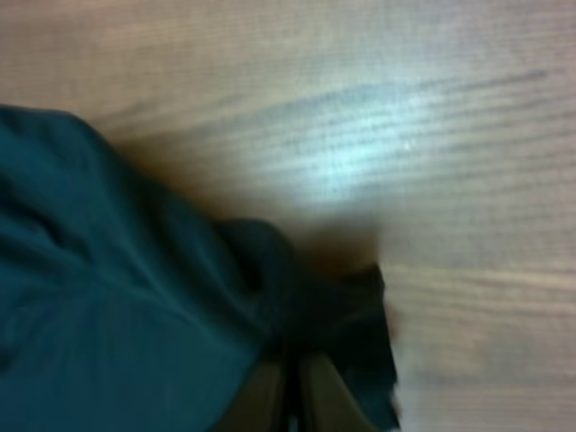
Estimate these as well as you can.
**In this picture, how far from the camera is the dark cloth seen at (55, 276)? (in millimetres) Leave out the unit.**
298

**Tell me the distance from the viewpoint to the spot at pixel (91, 232). (in millimetres) Leave out the unit.**
273

**please estimate depth for the spot at pixel (435, 202)
(in millimetres) Leave out the unit.**
251

**how far is it the dark cloth seen at (55, 276) to the spot at pixel (256, 106)
(in millimetres) Leave out the unit.**
200

**Judging from the image, how far is the spot at pixel (435, 202) from the spot at pixel (557, 329)? (in millimetres) Leave out the unit.**
110

**Please report the distance between the lens and the spot at pixel (557, 329). (in millimetres) Leave out the unit.**
241

**Find the depth of the spot at pixel (256, 106). (in millimetres) Leave out the unit.**
270

